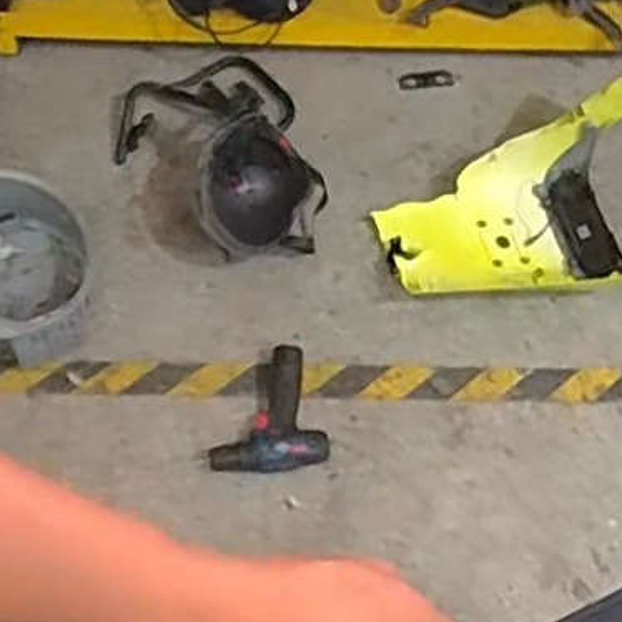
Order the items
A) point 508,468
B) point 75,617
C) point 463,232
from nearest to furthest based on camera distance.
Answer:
point 75,617, point 508,468, point 463,232

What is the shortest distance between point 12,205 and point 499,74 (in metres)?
0.986

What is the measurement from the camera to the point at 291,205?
5.552 ft

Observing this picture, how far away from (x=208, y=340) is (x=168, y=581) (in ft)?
4.065

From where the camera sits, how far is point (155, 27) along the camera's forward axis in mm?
1847

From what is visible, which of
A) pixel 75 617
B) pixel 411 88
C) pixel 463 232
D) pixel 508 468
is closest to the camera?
pixel 75 617

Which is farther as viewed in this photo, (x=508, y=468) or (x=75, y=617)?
(x=508, y=468)

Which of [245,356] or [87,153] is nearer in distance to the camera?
[245,356]

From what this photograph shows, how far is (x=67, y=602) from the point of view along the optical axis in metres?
0.370

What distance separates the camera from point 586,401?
161.9 cm

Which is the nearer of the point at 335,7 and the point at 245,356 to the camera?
the point at 245,356

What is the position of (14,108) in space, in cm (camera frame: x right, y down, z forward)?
(-57.8, -39.4, 181.8)

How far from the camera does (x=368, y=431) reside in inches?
61.91

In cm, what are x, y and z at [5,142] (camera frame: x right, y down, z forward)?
(-57.0, -31.6, 174.6)

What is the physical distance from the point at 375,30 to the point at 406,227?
1.364 ft

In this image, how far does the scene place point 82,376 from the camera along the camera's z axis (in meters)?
1.555

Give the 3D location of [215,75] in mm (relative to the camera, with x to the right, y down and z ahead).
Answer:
(-188, -466, 1881)

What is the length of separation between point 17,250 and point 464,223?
784 mm

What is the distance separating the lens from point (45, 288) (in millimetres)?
1601

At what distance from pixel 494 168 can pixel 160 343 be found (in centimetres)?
66.1

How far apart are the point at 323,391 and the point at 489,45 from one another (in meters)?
0.808

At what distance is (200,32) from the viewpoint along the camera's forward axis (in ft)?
6.003

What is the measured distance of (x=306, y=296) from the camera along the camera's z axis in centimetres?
166.7
